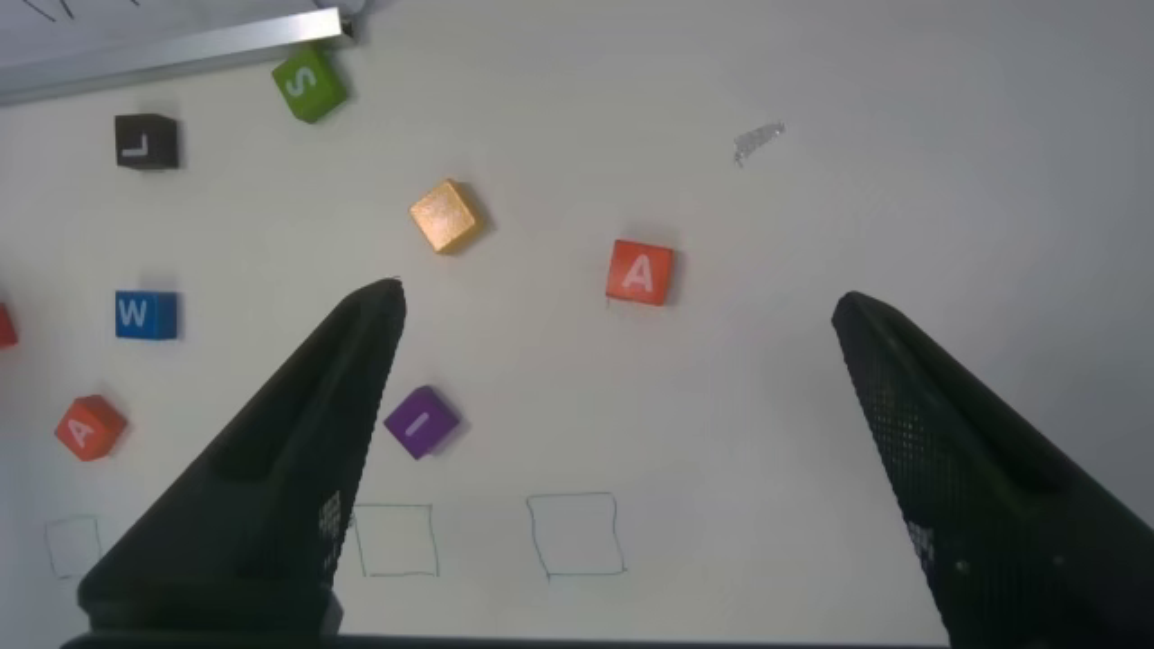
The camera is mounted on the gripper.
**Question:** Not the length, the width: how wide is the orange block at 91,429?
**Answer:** ~3.3 cm.

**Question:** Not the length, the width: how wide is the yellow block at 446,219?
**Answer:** ~2.8 cm.

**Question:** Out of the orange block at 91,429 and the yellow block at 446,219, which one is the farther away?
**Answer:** The orange block.

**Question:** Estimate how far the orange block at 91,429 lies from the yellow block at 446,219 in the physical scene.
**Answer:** ~27.0 cm.

